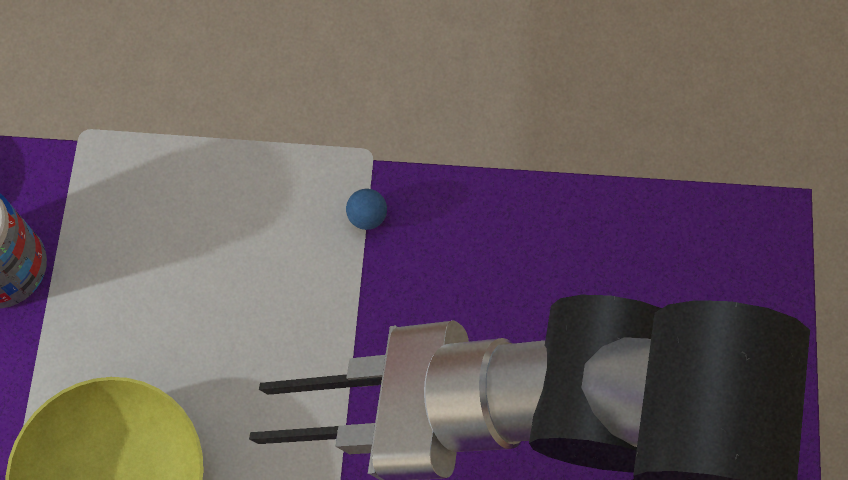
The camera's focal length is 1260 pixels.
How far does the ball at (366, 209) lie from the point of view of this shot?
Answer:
~120.4cm
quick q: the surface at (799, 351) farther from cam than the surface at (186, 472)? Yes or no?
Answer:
No
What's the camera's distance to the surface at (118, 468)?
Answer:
~115.6cm
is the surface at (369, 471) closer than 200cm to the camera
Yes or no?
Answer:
Yes
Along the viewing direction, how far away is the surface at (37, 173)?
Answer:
~126.2cm
